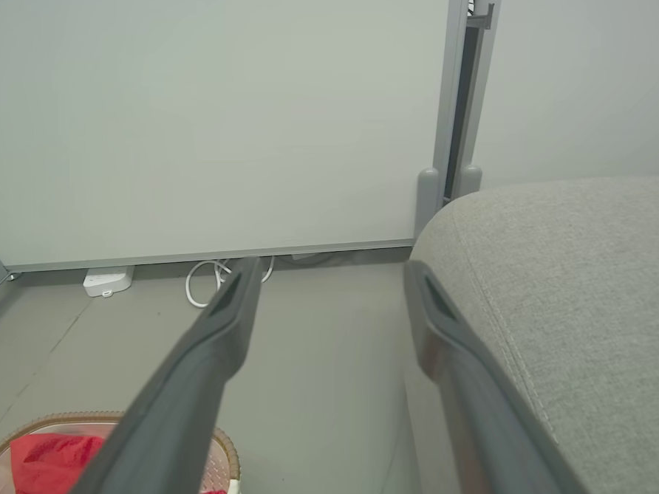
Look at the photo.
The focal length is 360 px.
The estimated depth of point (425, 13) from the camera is 53.0 centimetres.
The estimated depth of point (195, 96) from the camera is 59.5 centimetres.
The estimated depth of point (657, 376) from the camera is 18.4 centimetres.
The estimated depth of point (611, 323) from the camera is 21.6 centimetres.
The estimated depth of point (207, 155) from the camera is 65.5 centimetres.
